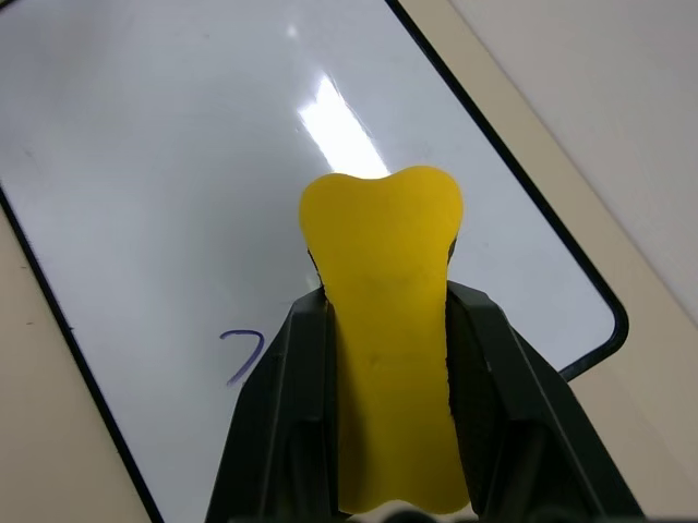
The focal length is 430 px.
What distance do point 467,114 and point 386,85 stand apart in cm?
3.6

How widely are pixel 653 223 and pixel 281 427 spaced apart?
7.18 inches

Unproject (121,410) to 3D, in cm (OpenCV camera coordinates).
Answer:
(-9.1, 6.1, 17.5)

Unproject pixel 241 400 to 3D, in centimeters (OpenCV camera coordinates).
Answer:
(-1.6, 2.1, 6.6)

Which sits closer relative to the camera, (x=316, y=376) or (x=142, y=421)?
(x=316, y=376)

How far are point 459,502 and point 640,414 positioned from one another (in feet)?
0.426

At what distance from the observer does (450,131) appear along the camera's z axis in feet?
0.588

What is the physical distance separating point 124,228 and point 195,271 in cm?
3.7

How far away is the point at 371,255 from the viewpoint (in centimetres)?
8.5

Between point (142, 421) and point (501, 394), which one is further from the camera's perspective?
point (142, 421)

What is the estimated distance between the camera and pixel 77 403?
175mm

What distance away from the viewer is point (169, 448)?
173mm

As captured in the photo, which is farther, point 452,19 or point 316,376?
point 452,19

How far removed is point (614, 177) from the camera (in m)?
0.178

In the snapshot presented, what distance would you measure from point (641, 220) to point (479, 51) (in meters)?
0.099

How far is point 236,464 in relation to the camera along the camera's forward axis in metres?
0.058

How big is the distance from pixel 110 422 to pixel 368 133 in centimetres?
15.9

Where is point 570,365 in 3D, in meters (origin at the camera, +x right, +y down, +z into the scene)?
(0.089, 0.041, 0.168)

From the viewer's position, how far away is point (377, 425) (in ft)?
0.268

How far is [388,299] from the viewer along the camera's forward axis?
84 mm

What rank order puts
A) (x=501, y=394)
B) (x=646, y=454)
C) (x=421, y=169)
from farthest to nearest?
(x=646, y=454)
(x=421, y=169)
(x=501, y=394)

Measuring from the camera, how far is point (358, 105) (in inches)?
7.10

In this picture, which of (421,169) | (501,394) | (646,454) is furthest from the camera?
(646,454)
